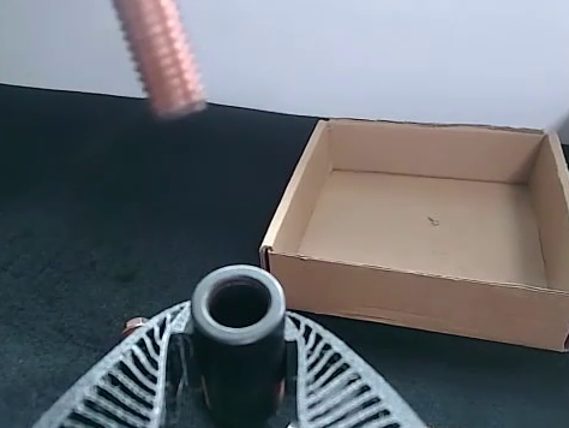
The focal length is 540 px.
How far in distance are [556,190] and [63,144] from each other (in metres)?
0.382

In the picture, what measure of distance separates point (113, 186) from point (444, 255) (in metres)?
0.243

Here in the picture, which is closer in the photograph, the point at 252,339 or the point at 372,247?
the point at 252,339

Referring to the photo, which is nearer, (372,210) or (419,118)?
(372,210)

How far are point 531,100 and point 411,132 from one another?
0.347 feet

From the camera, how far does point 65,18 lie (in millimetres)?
521

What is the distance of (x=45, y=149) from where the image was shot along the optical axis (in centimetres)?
46.6

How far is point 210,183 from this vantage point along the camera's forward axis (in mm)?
409

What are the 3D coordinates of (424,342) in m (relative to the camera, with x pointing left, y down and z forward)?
(-0.071, 0.065, 0.282)

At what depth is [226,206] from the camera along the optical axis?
0.385 m

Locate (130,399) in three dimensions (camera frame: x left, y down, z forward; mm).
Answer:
(27, 33, 95)

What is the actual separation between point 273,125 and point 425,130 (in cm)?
14.5

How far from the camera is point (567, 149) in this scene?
426 millimetres

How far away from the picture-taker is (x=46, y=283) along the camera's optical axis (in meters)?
0.326

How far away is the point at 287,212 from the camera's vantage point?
309 millimetres

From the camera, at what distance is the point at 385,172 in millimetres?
407

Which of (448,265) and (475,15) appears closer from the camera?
(448,265)

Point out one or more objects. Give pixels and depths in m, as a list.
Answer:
- dark sleeve (237, 334): 0.106 m
